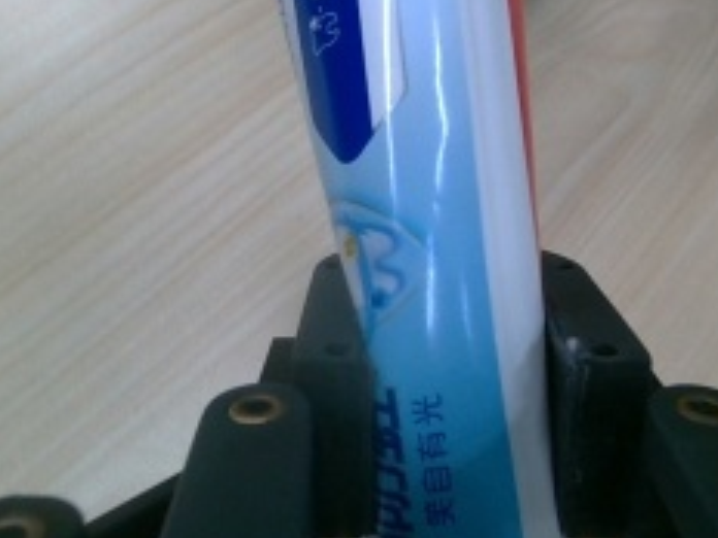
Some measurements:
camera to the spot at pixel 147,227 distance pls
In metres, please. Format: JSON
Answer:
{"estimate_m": 0.200}
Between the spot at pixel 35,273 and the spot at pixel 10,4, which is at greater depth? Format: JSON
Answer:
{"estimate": "spot at pixel 10,4"}
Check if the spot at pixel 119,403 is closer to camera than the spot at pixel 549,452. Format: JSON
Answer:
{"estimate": false}
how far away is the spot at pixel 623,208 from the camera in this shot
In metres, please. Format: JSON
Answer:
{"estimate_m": 0.214}
